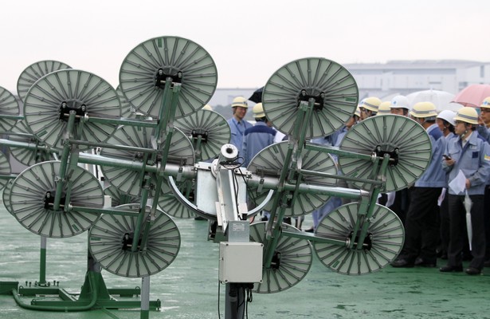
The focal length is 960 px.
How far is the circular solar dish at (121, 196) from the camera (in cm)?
936.7
